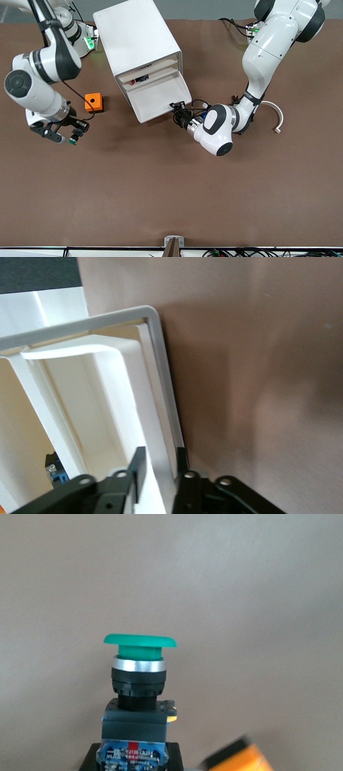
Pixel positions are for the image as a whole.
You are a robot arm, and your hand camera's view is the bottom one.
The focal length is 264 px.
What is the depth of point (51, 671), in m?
0.36
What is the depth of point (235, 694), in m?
0.36
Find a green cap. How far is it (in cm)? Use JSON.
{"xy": [139, 641], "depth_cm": 12.9}
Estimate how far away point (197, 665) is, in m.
0.36
